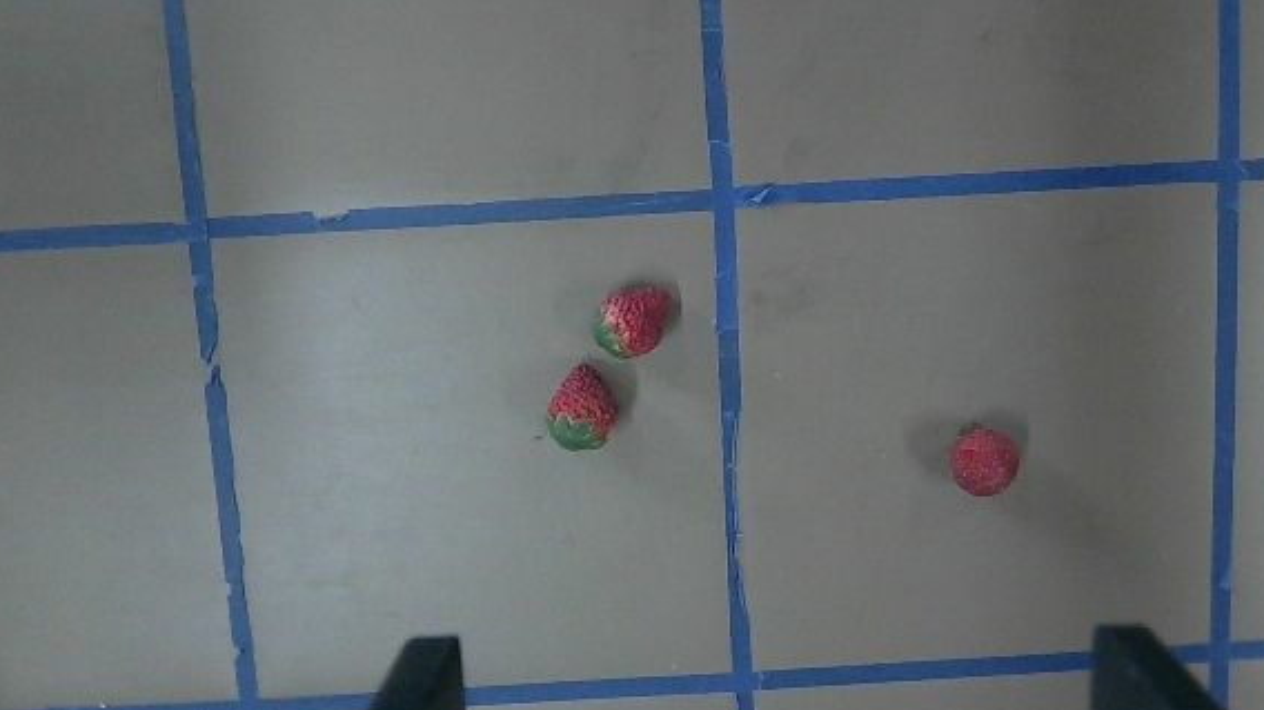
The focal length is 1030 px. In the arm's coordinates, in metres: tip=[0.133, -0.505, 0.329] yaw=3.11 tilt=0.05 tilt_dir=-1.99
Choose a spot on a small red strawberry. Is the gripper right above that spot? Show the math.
Small red strawberry: pixel (584, 403)
Spot straight below the gripper: (714, 364)
Error right in the image ≈ -0.060 m
Error up in the image ≈ -0.013 m
Image right, in the arm's axes = (cos(yaw), sin(yaw)) = (cos(3.11), sin(3.11)) = (-1.000, 0.032)
Image up, in the arm's axes = (-sin(yaw), cos(yaw)) = (-0.032, -1.000)
Move = error right × image right + error up × image up = -0.060 × (-1.000, 0.032) + (-0.013) × (-0.032, -1.000) = (0.060, 0.011) m
New position = tip + move = (0.133, -0.505) + (0.060, 0.011) = (0.193, -0.494) m
Distance to move = √(0.060² + 0.011²) = 0.061 m
Lined up (within 0.02 m)? 0.061 ≥ 0.02, so no
